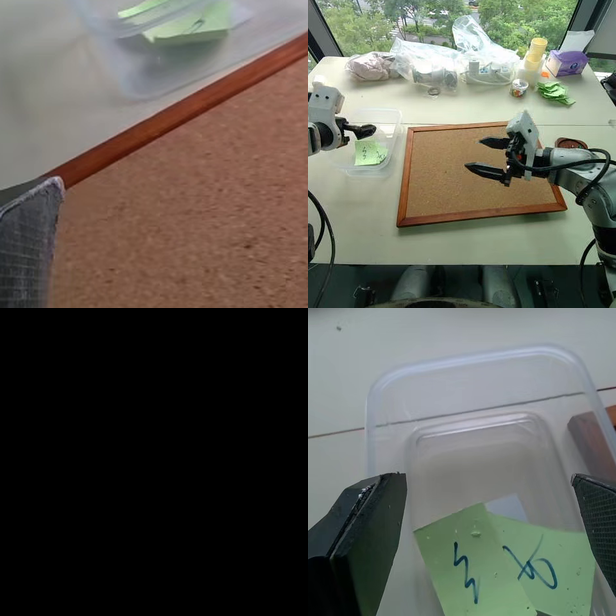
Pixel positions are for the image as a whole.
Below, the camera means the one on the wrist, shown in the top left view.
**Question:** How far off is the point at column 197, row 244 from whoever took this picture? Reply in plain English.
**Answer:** 245 mm.

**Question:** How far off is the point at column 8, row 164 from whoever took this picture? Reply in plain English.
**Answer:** 305 mm.

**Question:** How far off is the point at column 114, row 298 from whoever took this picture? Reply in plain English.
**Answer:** 234 mm.

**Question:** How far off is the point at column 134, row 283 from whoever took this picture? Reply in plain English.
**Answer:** 237 mm.

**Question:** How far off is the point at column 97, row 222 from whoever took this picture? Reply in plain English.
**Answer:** 268 mm.

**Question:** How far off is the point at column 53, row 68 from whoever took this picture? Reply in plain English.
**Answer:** 362 mm.

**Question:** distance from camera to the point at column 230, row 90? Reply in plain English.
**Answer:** Maybe 314 mm.

